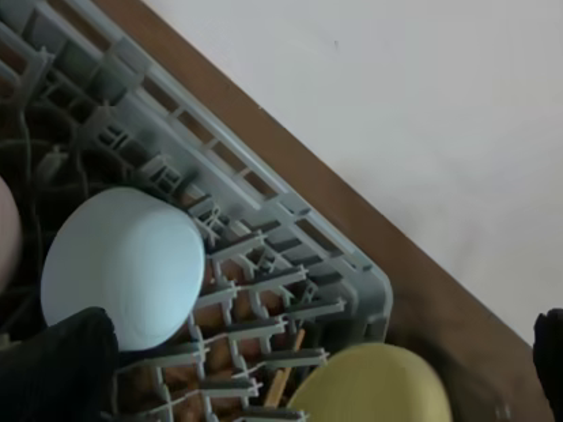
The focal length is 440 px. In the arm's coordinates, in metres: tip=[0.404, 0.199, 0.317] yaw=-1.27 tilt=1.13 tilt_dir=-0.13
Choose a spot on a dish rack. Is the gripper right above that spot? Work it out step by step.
Dish rack: pixel (21, 80)
Where the gripper would land: (11, 389)
Gap right in the image ≈ -0.065 m, ignoring height (the point only appears right of the landing spot because of the viewpoint)
Gap up in the image ≈ 0.219 m
Image right, in the arm's axes = (cos(yaw), sin(yaw)) = (cos(-1.27), sin(-1.27)) = (0.296, -0.955)
Image up, in the arm's axes = (-sin(yaw), cos(yaw)) = (0.955, 0.296)
Move = gap right × image right + gap up × image up = -0.065 × (0.296, -0.955) + 0.219 × (0.955, 0.296) = (0.190, 0.127) m
Goal = tip + move = (0.404, 0.199) + (0.190, 0.127) = (0.594, 0.326) m
Distance to move = √(0.190² + 0.127²) = 0.229 m
Lined up (within 0.02 m)? 0.229 ≥ 0.02, so no
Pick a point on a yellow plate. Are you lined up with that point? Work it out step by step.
Yellow plate: pixel (377, 383)
Where the gripper would land: (11, 389)
Gap right in the image ≈ 0.252 m
Gap up in the image ≈ 0.015 m
Image right, in the arm's axes = (cos(yaw), sin(yaw)) = (cos(-1.27), sin(-1.27)) = (0.296, -0.955)
Image up, in the arm's axes = (-sin(yaw), cos(yaw)) = (0.955, 0.296)
Move = gap right × image right + gap up × image up = 0.252 × (0.296, -0.955) + 0.015 × (0.955, 0.296) = (0.089, -0.236) m
Goal = tip + move = (0.404, 0.199) + (0.089, -0.236) = (0.493, -0.037) m
Distance to move = √(0.089² + (-0.236)²) = 0.252 m
Lined up (within 0.02 m)? 0.252 ≥ 0.02, so no
